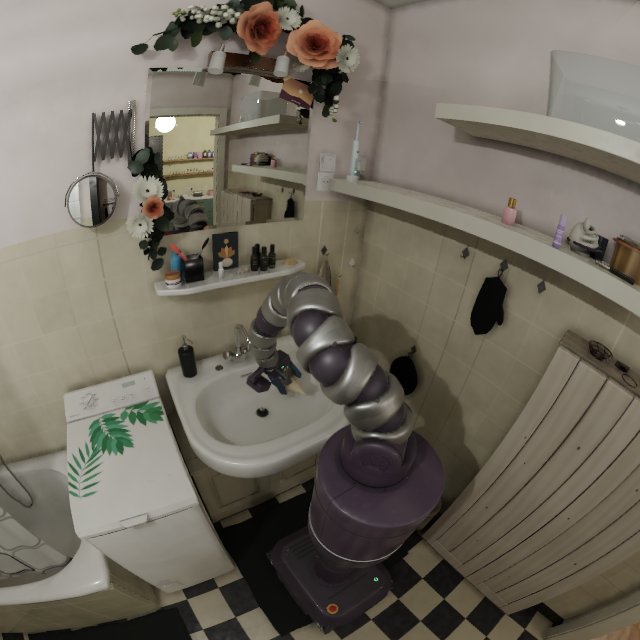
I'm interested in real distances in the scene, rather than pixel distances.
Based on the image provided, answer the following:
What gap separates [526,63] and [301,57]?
29.80 inches

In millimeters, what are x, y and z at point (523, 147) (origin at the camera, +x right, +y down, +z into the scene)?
(666, -564, 743)

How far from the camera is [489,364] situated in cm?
106.6

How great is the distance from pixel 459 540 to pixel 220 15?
87.48 inches

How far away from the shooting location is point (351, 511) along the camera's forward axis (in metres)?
0.514

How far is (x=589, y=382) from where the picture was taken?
605mm

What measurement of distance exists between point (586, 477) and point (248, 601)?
1498 mm

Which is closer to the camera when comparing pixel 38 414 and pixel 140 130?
pixel 140 130

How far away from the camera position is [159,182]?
0.777m

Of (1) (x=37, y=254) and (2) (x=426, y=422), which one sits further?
(2) (x=426, y=422)

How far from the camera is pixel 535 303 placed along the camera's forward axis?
0.864m

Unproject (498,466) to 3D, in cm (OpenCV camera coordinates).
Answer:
(64.5, 53.0, 89.8)

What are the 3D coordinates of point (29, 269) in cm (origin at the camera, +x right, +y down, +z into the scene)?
(-95.6, -16.6, 68.5)

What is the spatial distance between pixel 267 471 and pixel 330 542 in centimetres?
34.6

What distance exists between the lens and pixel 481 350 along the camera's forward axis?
1087mm

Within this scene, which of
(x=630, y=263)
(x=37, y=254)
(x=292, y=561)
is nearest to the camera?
(x=630, y=263)

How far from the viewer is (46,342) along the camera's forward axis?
2.671 ft

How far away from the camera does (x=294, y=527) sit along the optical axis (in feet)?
4.609

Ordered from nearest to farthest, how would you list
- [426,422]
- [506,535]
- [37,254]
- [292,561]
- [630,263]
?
[630,263] → [37,254] → [506,535] → [292,561] → [426,422]

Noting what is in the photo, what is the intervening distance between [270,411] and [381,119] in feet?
4.571

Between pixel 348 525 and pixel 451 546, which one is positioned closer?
pixel 348 525

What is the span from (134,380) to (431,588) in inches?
68.28

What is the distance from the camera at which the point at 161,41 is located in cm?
53.9
